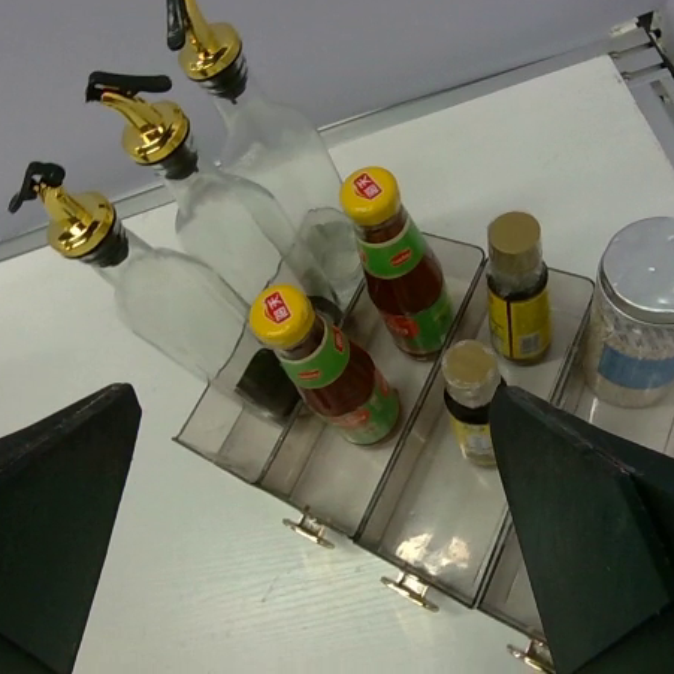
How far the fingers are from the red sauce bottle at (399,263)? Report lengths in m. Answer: 0.218 meters.
